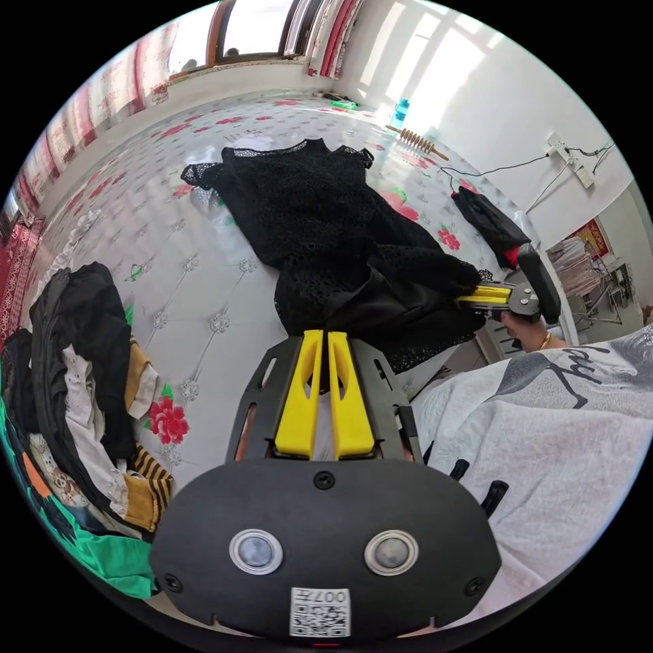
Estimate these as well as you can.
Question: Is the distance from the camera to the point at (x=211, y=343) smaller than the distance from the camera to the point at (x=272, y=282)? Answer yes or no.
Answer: Yes.

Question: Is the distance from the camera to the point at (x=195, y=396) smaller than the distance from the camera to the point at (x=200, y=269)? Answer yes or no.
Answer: Yes.

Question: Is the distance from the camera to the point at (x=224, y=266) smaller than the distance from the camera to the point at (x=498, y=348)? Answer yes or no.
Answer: Yes.

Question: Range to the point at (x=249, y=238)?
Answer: Approximately 316 mm.

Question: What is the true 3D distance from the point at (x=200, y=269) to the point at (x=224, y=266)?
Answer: Approximately 47 mm.

